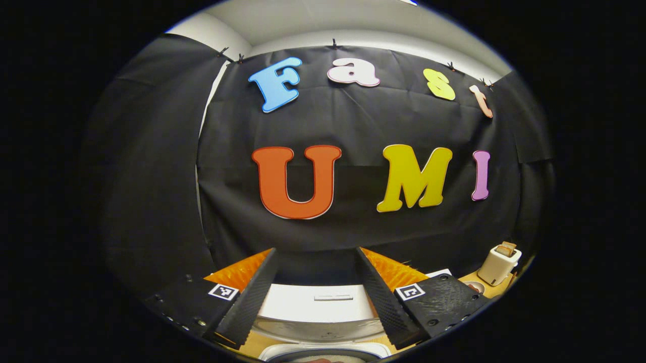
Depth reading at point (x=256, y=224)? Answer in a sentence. In this image, the depth of point (x=256, y=224) is roughly 529 mm.
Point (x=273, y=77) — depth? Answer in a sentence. From the lens, point (x=273, y=77) is about 522 mm away.
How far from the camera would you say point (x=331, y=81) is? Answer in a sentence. Measured from the camera, point (x=331, y=81) is 514 mm away.
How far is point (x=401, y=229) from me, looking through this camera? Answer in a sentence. The z-distance from the camera to point (x=401, y=229) is 565 mm.
